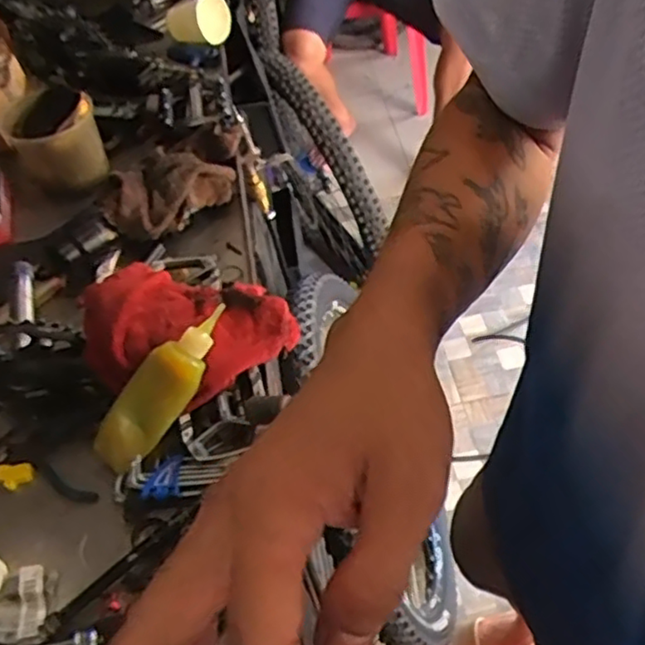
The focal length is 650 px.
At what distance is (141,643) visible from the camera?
0.622 feet

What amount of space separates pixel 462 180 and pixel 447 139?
42 millimetres

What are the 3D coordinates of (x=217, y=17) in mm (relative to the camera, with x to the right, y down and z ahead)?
(-169, -500, 1101)

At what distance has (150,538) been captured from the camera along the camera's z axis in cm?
57.7

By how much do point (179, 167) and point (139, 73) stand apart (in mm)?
233

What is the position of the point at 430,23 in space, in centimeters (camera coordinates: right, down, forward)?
(34.6, -95.1, 208.4)

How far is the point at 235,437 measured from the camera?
639 millimetres

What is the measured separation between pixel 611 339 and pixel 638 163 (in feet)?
0.261

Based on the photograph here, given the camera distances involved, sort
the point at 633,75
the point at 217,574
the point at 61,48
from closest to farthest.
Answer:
1. the point at 217,574
2. the point at 633,75
3. the point at 61,48

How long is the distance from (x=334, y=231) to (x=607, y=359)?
65.67 inches

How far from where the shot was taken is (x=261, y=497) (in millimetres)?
188

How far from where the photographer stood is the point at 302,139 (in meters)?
2.236

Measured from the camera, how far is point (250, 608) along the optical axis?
172 mm

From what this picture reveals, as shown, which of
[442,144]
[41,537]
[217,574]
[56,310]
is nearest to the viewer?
[217,574]

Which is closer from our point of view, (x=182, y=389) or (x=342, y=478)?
(x=342, y=478)

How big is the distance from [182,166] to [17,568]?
1.595 feet

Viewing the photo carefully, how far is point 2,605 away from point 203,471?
0.194m

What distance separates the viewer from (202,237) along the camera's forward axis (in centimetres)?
84.4

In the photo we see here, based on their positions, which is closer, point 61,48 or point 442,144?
point 442,144

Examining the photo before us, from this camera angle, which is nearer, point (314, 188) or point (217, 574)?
point (217, 574)

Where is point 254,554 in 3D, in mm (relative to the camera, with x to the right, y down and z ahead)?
(-18, 63, 178)

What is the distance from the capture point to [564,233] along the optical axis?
0.331 m

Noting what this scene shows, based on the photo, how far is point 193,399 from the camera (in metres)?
0.626
